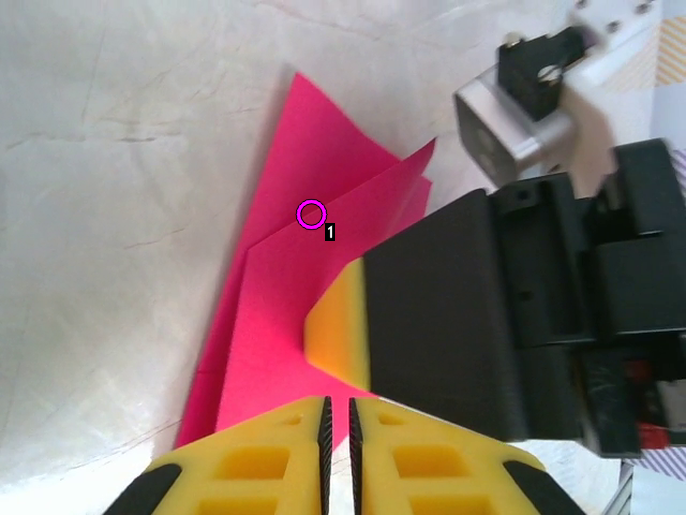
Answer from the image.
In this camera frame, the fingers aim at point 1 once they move up.
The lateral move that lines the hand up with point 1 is one centimetre left.
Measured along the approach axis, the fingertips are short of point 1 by seven centimetres.
